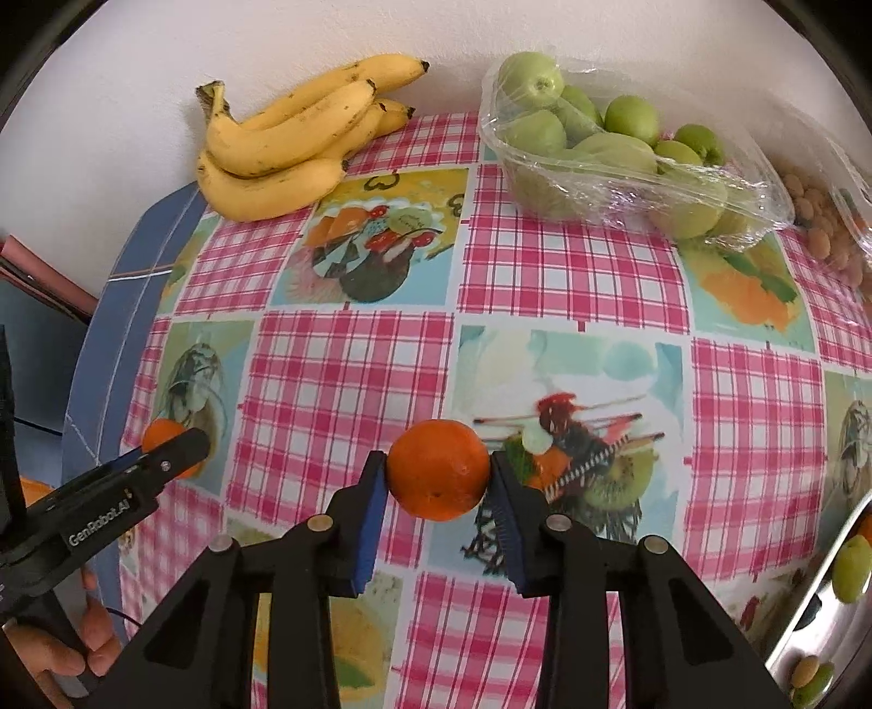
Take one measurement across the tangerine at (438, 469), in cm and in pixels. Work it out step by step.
Real size: about 3.6 cm
Endpoints: (438, 419), (438, 521)
Apparent size = 521 - 419 = 102 px
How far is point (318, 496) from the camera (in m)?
0.155
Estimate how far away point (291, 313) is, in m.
0.189
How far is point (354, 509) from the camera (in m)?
0.085
